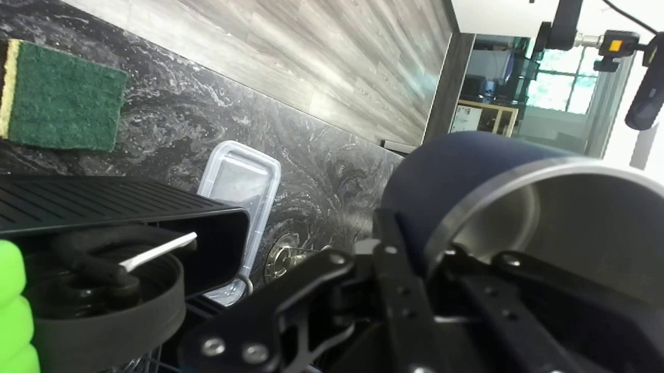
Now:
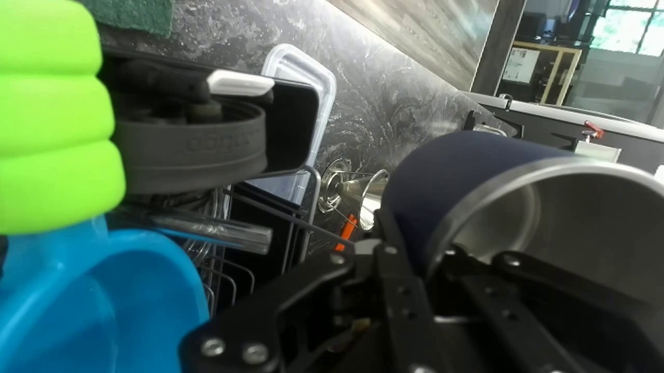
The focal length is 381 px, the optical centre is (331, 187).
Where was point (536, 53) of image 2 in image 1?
[479, 110]
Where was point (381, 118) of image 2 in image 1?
[327, 192]
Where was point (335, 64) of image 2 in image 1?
[280, 150]
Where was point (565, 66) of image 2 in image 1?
[505, 122]
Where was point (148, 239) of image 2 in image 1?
out of view
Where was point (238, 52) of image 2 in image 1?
[182, 151]
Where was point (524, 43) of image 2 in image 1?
[468, 102]
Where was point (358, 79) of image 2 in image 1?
[303, 160]
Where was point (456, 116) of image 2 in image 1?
hidden
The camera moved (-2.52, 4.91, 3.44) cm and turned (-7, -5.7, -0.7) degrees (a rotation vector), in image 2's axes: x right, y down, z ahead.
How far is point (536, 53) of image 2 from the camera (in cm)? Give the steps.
In image 1: (479, 110)
Lens distortion: small
With the camera's turn undone = (479, 110) rotated by (7, 5.7, 0.7) degrees = (532, 57)
Disparity in x = 532 - 536 = -4 px, too small to triangulate
Depth by eye ≈ 456.3 cm
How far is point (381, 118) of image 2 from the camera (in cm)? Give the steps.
In image 1: (327, 192)
Lens distortion: small
With the camera's turn undone = (327, 192) rotated by (7, 5.7, 0.7) degrees = (365, 145)
Disparity in y = 145 - 118 = 27 px
Pixels from centre = 145 - 187 = -42 px
Depth = (focal length * move down - pixels from centre * move ahead) / disparity = (381 * 4.91 - (-42) * 3.44) / 27 = (1870.71 - (-144.48)) / 27 = 2015.19 / 27 = 74.6 cm
